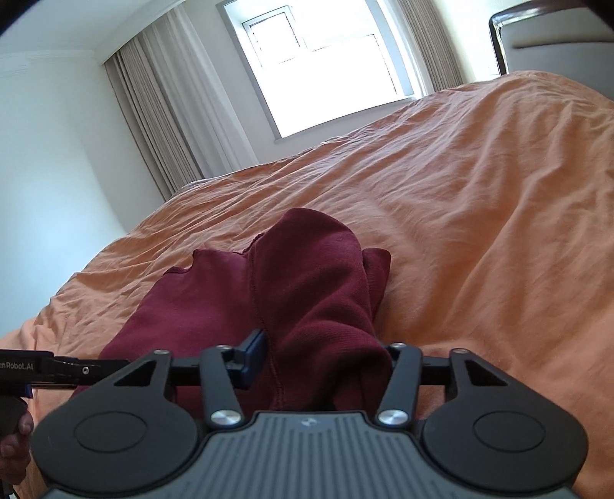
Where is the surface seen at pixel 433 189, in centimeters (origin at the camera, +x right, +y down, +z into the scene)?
(13.1, -8.0, 27.5)

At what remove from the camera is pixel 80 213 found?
162.0 cm

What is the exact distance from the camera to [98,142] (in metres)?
1.842

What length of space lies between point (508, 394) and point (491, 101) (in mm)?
547

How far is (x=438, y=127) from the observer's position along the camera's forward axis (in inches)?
18.04

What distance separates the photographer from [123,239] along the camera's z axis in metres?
0.697

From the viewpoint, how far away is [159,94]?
215.4cm

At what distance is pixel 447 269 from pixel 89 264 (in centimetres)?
87.4

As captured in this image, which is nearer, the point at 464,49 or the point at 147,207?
the point at 464,49

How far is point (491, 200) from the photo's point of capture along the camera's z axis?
217mm

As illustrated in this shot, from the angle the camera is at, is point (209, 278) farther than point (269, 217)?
No

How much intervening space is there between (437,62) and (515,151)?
95.71 inches

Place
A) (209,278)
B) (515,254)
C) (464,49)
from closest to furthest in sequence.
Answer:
1. (515,254)
2. (209,278)
3. (464,49)

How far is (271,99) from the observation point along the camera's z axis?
95.36 inches

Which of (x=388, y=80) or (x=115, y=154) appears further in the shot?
(x=388, y=80)

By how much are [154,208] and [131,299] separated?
2.584 metres

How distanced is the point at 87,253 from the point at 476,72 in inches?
130.85

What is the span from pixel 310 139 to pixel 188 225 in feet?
7.348

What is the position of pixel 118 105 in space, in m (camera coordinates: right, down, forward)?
(-1.995, -1.662, 2.113)

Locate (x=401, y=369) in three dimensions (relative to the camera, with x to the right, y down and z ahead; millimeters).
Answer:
(28, 32, 79)

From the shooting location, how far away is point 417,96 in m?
2.136

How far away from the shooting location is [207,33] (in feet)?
6.304

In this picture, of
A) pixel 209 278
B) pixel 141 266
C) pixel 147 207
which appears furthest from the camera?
pixel 147 207
